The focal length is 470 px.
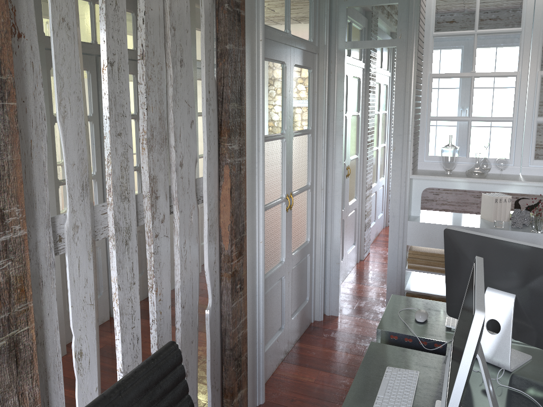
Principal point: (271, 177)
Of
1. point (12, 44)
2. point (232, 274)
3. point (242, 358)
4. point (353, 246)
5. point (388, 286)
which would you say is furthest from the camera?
point (353, 246)

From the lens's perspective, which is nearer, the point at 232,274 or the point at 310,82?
the point at 232,274

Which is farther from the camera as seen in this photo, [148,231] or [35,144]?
[148,231]

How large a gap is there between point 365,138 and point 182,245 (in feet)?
11.3

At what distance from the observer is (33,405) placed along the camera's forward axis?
128cm

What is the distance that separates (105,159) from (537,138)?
3116 mm

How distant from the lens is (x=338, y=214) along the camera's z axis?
3.73 metres

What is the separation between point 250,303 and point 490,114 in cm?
232

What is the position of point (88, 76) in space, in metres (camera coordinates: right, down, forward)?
(-1.34, -0.74, 3.44)

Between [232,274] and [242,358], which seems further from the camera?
[242,358]

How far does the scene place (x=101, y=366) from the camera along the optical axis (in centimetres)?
311

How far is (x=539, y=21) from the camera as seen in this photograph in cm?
329

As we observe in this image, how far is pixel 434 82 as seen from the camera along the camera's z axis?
12.0ft

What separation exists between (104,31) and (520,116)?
3.03 meters

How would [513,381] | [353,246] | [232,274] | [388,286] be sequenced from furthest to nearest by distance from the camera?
1. [353,246]
2. [388,286]
3. [232,274]
4. [513,381]

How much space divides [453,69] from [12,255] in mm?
3301

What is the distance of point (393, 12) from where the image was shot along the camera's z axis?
11.1ft

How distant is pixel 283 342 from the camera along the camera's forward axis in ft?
10.4

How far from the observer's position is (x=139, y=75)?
1.68 metres

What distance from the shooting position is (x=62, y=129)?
1363 millimetres

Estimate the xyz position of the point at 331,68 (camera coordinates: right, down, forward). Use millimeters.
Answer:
(453, -826, 3569)

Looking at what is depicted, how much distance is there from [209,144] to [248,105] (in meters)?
0.36

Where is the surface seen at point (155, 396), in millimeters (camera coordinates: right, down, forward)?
(-317, 597, 1280)
